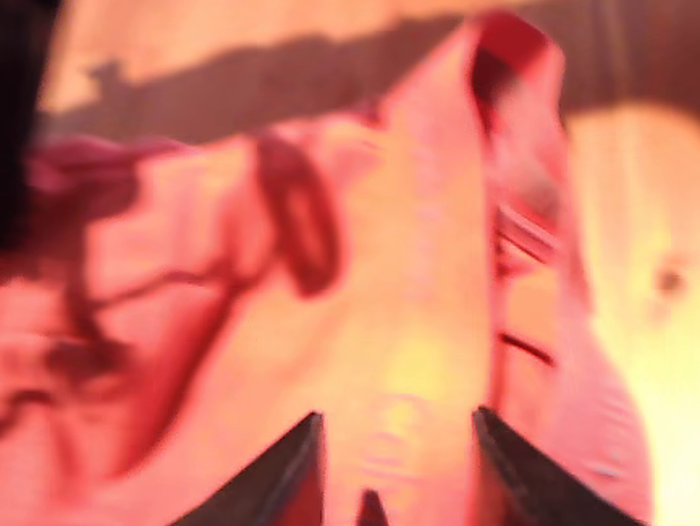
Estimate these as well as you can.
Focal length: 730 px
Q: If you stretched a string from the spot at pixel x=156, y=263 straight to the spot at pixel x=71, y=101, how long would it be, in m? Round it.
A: 0.14
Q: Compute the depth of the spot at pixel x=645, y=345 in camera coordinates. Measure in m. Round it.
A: 0.18
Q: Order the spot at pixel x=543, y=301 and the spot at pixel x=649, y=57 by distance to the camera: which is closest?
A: spot at pixel x=543, y=301
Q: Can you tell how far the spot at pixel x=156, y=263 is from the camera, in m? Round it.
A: 0.21
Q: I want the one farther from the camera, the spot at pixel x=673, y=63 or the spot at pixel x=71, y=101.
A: spot at pixel x=71, y=101
